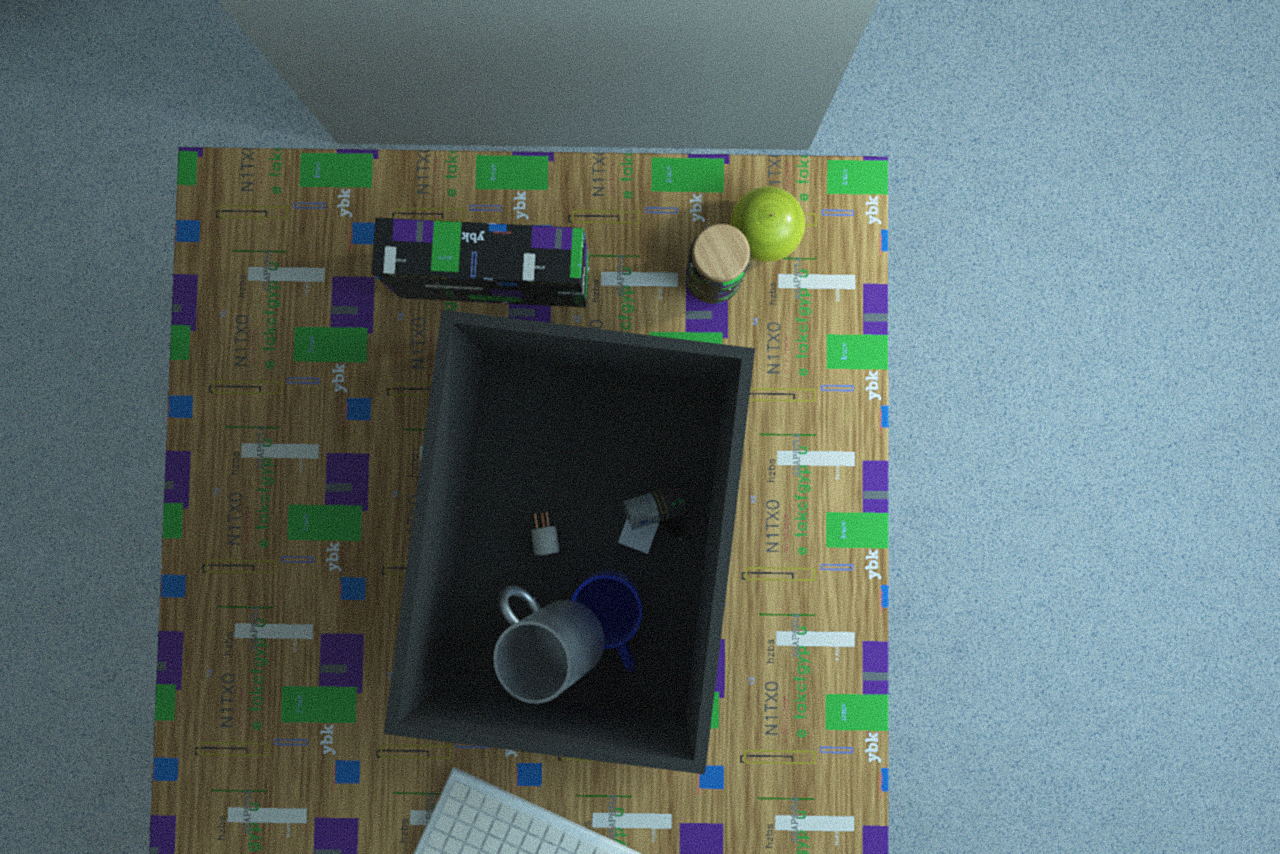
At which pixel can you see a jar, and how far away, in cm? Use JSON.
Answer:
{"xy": [717, 263], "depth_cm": 120.8}

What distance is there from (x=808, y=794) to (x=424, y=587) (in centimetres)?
49.4

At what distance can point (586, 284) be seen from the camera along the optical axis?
1.309 m

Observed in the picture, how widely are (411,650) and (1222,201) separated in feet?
5.551

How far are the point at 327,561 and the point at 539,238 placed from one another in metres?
0.441

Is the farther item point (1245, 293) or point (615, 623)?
point (1245, 293)

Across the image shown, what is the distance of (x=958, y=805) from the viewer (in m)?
2.010

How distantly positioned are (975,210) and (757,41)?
657 mm

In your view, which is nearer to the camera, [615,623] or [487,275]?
[487,275]

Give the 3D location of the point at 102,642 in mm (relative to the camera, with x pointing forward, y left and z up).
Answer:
(2030, 928, -372)

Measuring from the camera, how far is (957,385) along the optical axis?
6.758 ft

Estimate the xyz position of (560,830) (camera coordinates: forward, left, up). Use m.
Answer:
(1.283, 0.087, -0.440)

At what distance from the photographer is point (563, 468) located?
1324mm

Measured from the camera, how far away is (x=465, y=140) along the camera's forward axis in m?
2.062

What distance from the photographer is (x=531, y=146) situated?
6.857ft

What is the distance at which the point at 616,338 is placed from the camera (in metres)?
1.115

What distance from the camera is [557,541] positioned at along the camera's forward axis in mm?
1300

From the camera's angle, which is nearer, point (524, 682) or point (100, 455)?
point (524, 682)
